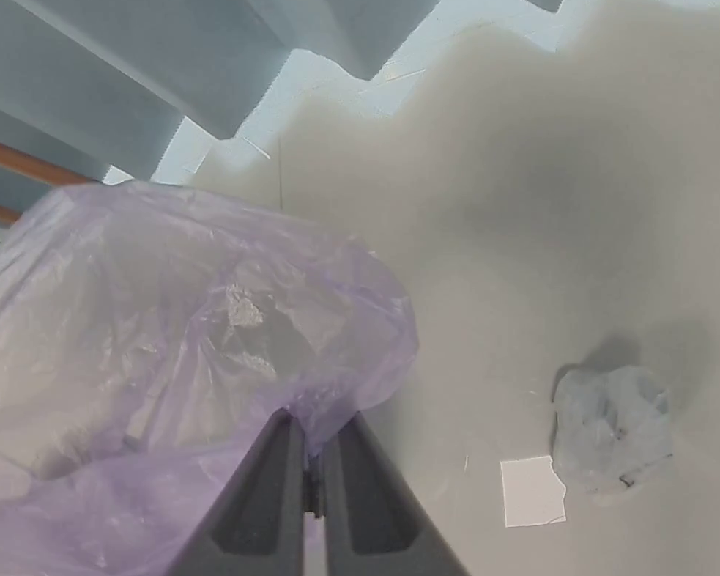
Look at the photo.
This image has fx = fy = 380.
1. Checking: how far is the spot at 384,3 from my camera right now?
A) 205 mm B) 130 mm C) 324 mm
C
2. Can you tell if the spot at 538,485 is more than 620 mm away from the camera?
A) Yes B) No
B
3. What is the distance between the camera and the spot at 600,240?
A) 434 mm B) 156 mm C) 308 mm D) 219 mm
C
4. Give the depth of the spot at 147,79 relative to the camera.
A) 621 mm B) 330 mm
B
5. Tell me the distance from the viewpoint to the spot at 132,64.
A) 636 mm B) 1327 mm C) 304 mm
C
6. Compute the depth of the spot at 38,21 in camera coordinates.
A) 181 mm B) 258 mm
B
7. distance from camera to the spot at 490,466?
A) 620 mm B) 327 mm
B
